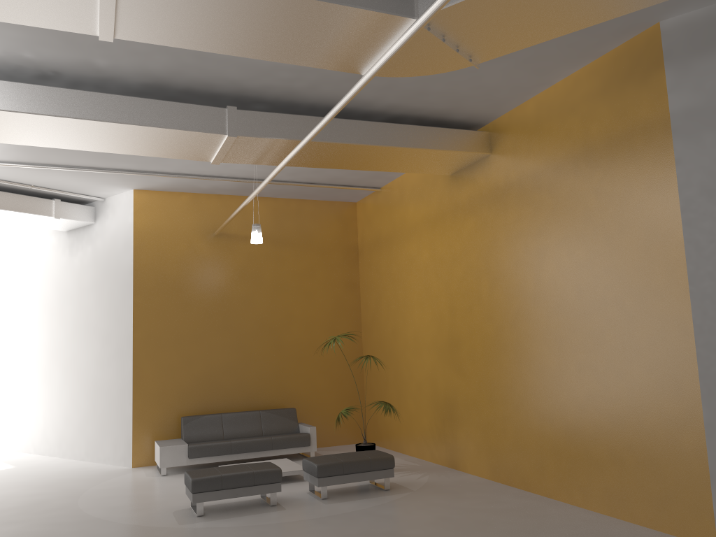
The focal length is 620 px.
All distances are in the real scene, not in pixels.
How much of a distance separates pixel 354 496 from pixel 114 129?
485 cm

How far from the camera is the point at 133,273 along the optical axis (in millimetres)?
10158

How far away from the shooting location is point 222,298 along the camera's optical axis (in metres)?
10.7

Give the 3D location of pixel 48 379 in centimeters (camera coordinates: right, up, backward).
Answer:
(-575, -206, -1153)

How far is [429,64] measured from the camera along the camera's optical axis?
533 centimetres

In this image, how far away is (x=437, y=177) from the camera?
9111mm

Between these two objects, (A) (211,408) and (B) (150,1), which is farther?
(A) (211,408)

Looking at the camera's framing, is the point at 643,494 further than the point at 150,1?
Yes

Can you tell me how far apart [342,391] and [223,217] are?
3.78 metres

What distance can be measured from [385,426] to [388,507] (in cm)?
395

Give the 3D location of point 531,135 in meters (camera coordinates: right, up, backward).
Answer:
(2.00, 1.53, -7.16)

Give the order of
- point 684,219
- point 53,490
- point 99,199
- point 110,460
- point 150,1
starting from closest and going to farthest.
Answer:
point 150,1
point 684,219
point 53,490
point 110,460
point 99,199

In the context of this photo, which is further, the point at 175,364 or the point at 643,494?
the point at 175,364

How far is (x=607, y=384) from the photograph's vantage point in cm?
606

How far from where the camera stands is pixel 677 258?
5342 millimetres

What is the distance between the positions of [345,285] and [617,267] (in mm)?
6272

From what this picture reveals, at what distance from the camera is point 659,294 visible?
217 inches

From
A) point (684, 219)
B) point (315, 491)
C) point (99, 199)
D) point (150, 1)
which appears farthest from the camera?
point (99, 199)

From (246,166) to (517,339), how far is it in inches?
186

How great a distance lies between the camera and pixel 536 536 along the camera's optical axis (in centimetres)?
549

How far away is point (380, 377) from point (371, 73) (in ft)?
23.1

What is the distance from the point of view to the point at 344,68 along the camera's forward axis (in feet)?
17.5

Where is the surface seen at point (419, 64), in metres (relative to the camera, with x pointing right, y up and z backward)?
(0.52, 1.75, -5.32)
